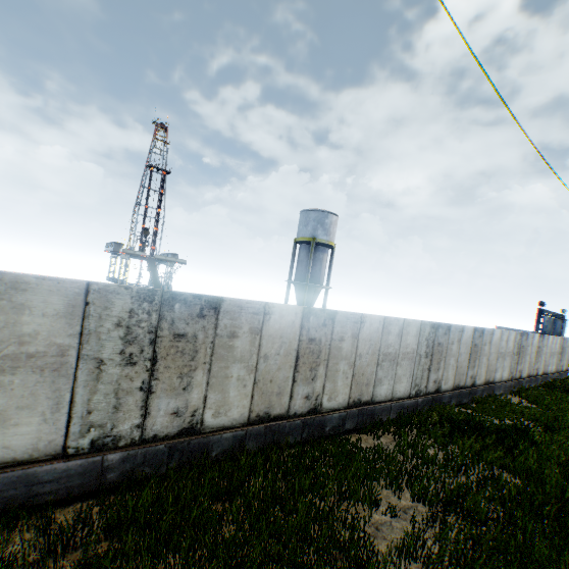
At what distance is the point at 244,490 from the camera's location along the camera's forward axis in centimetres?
628

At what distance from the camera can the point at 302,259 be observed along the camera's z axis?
112 ft

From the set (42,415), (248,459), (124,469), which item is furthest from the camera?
(248,459)

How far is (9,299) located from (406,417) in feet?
37.8

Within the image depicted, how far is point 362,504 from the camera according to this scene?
6.57m

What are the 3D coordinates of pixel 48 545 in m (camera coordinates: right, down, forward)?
(-3.10, 3.42, 4.09)

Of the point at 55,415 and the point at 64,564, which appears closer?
the point at 64,564

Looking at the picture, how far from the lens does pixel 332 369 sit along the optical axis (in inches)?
368

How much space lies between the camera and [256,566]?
457 cm

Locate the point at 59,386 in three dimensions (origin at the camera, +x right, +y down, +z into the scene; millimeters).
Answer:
(-3635, 1663, 5105)

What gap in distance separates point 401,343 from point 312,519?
7049mm

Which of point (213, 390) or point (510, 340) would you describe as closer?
point (213, 390)

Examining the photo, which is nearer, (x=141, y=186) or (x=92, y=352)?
(x=92, y=352)

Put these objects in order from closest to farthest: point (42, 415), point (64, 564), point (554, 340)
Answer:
point (64, 564) → point (42, 415) → point (554, 340)

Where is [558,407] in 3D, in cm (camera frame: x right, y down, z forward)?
(1393, 631, 1694)

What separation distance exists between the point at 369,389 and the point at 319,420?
2.34 metres

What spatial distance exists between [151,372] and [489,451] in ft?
33.5

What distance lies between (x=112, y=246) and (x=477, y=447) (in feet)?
229

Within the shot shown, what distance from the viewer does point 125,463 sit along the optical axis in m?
5.83

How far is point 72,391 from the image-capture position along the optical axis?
5228 mm

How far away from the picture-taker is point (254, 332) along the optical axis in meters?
7.48

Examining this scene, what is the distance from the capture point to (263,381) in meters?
7.77

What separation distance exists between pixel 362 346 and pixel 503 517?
16.2 ft
